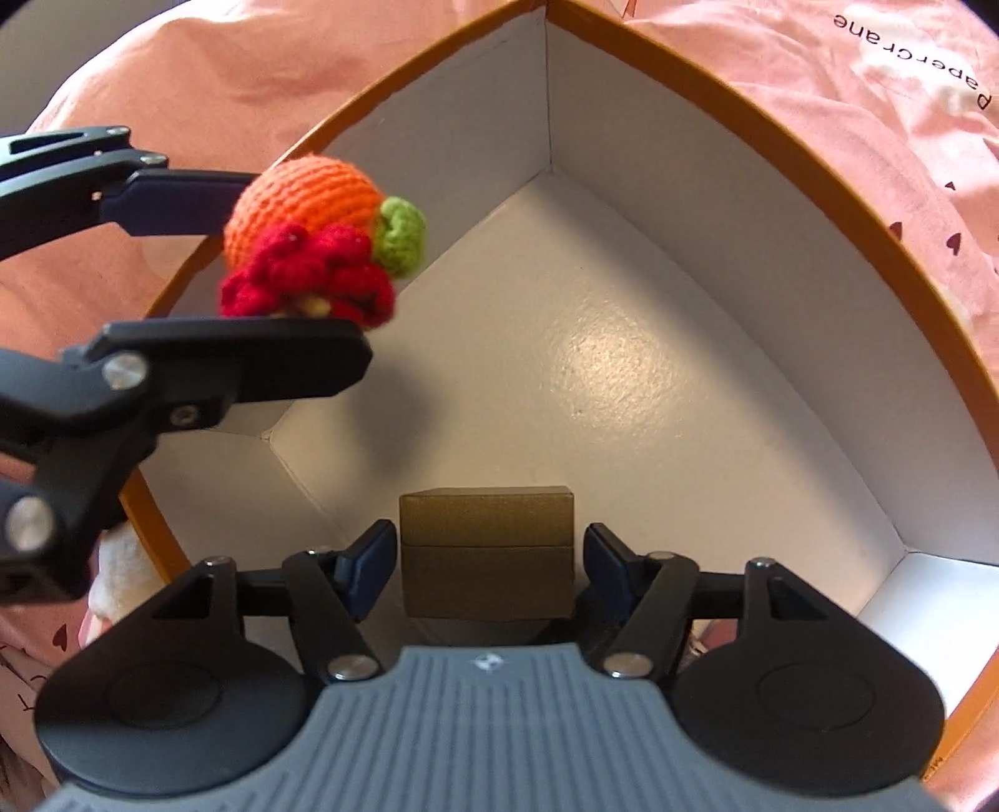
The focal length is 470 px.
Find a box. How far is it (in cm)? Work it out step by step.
Location: (484, 553)
Endpoints: (485, 489), (488, 621)
Size in the image = sqrt((488 - 485)^2 + (621 - 489)^2) = 132 px
Actual size: about 3.9 cm
Distance = focal length * actual size / size in the image = 470 * 3.9 / 132 = 13.9 cm
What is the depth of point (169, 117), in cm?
16.3
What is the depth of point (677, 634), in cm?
6.5
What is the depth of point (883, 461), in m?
0.15
